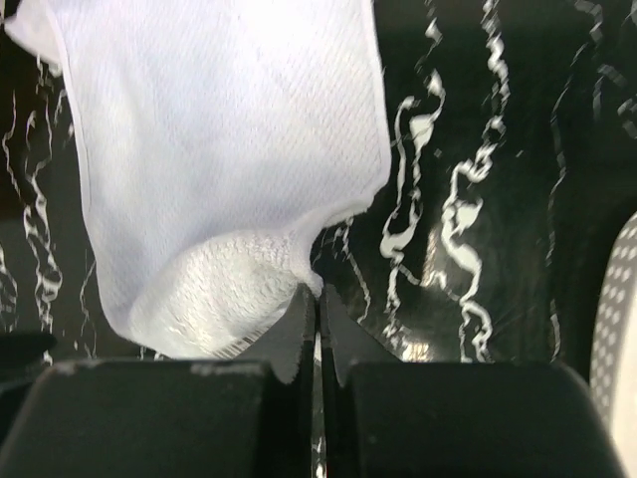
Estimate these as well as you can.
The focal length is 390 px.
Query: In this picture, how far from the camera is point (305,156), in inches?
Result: 9.9 in
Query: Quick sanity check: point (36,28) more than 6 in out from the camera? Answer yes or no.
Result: yes
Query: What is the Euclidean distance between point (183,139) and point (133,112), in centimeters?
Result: 4.5 cm
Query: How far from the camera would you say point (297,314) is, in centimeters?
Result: 11.1 cm
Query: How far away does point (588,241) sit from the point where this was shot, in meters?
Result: 0.236 m
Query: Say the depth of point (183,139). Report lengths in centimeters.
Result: 27.1 cm
